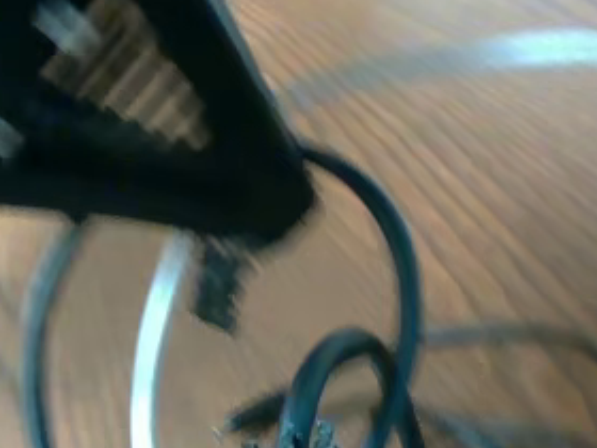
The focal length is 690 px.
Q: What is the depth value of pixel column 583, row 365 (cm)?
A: 26.0
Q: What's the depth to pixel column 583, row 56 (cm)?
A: 40.6
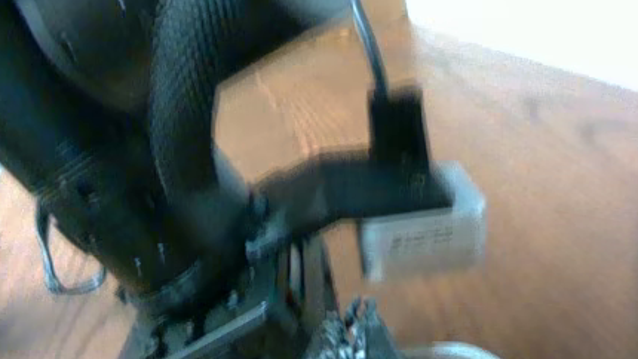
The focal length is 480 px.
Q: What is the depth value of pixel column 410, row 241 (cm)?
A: 15.1
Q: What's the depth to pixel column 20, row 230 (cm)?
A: 59.4
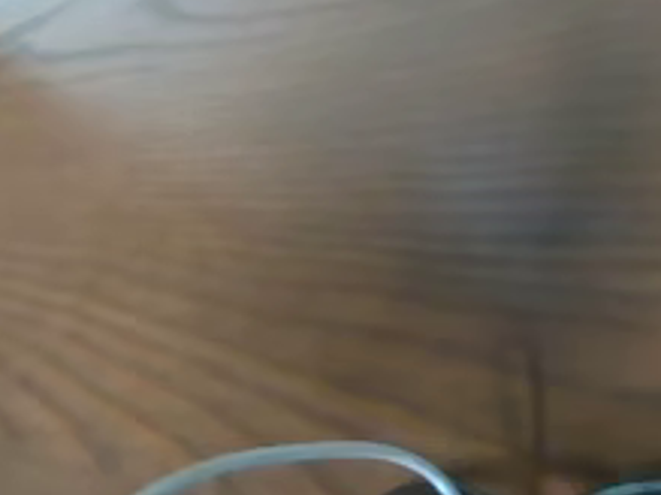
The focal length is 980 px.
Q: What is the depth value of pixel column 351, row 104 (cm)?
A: 35.1
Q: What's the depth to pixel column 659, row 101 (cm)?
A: 24.4
